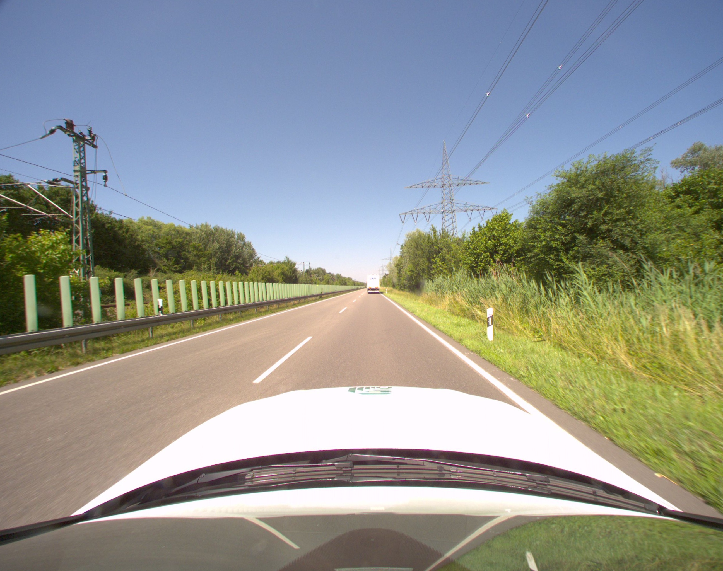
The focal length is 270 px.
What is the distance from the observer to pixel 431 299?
19.4m

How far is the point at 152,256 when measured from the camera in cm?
4918

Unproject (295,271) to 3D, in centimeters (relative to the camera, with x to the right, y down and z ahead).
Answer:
(-943, -160, 3597)

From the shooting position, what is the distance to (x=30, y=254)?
7.95 meters

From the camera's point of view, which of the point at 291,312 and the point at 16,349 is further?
the point at 291,312

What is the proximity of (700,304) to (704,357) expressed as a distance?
7.20 ft

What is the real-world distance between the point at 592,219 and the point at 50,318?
16.8m

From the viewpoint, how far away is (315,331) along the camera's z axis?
9.33m

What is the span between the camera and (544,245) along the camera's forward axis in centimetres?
1029

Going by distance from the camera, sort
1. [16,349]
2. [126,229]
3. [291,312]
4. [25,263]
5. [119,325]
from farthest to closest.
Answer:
[126,229]
[291,312]
[25,263]
[119,325]
[16,349]

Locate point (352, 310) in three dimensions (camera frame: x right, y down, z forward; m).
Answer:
(-0.89, 1.66, 17.06)

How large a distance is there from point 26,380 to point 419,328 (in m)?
9.22

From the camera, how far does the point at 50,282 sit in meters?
8.01

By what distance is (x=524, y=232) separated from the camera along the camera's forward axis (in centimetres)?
1208

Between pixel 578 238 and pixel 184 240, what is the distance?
224 feet

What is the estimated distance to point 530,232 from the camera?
420 inches

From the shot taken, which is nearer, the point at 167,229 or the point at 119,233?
the point at 119,233

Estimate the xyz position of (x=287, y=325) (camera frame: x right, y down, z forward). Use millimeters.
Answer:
(-3277, 1686, 11189)

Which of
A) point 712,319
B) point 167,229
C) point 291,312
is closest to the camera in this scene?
point 712,319

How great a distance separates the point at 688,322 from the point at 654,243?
13.7 feet

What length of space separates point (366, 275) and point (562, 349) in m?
50.1

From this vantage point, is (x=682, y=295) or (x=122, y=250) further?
(x=122, y=250)

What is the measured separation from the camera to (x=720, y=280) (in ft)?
18.2
